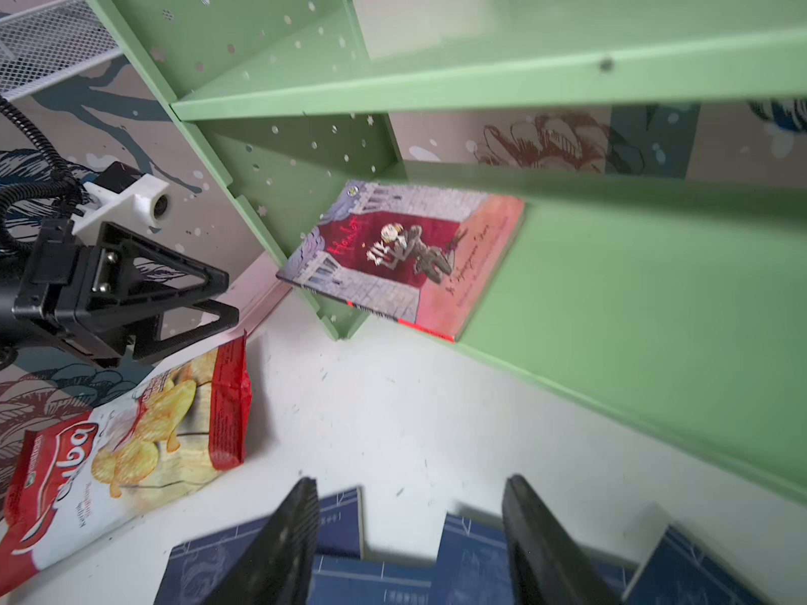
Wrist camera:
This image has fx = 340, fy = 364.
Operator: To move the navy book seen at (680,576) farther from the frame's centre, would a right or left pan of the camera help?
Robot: left
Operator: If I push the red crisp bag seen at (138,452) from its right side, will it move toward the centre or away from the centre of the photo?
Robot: away from the centre
